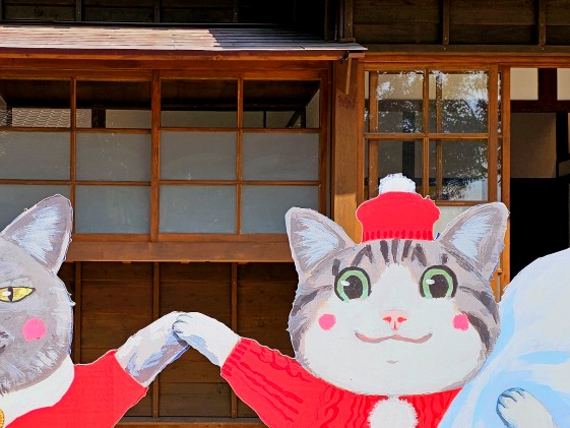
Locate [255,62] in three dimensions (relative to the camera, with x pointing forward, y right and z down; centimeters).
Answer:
(654, -23, -110)

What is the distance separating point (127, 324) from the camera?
23.6 feet

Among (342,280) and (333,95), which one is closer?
(342,280)

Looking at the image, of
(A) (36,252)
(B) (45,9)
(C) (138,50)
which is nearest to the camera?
(A) (36,252)

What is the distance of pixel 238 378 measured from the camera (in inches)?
126

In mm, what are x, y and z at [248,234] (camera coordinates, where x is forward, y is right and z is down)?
(6617, -287, 160)

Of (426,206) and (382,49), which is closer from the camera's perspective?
(426,206)

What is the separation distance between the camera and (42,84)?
267 inches

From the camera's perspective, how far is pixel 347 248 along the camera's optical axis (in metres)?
3.23

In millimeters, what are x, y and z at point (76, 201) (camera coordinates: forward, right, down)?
(6492, -1597, -98)

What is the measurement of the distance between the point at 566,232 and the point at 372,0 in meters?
6.41

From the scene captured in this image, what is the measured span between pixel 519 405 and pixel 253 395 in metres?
0.96

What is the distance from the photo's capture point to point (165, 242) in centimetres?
646

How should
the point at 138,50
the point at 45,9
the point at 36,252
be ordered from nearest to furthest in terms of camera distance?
the point at 36,252 < the point at 138,50 < the point at 45,9

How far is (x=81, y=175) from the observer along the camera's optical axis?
6.54 m

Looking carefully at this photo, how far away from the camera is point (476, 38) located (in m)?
6.75

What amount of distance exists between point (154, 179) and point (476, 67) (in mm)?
2505

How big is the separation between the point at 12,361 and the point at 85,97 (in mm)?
4199

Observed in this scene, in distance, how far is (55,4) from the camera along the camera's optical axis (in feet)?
23.1

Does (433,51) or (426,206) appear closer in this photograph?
(426,206)

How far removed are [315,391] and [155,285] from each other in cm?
421

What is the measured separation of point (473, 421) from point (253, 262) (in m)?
4.17

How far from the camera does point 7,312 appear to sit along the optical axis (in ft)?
9.83
